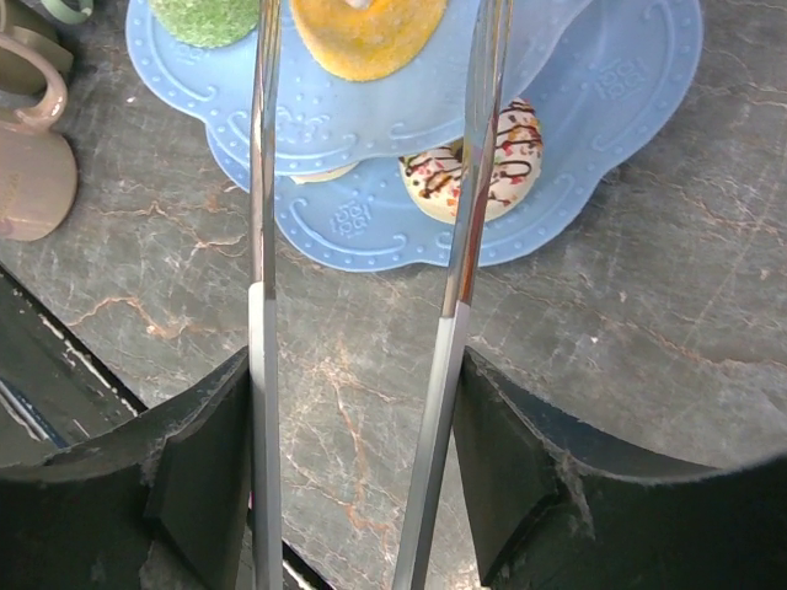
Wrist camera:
Question: Imagine looking back at the camera from the far side of the scene. Would the green cake @ 207,23 be on your left or right compared to the yellow cake @ 363,42?
Answer: Right

Question: If the arm on the image's right takes whichever of the two is further right, which does it take, the yellow cake @ 363,42 or the green cake @ 207,23?
Answer: The yellow cake

